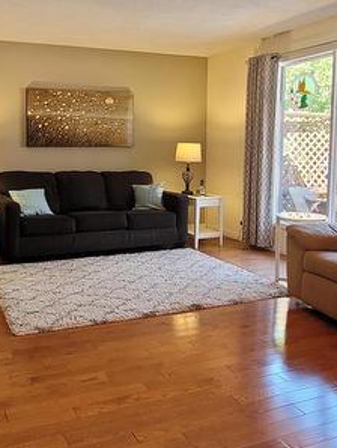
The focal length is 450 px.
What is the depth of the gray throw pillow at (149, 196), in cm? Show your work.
Edge pixels: (133, 192), (163, 192)
Actual span ≈ 33.6 cm
Apparent span = 163 - 133 = 30 px
Depth = focal length * actual span / apparent span = 450 * 33.6 / 30 = 504.0 cm
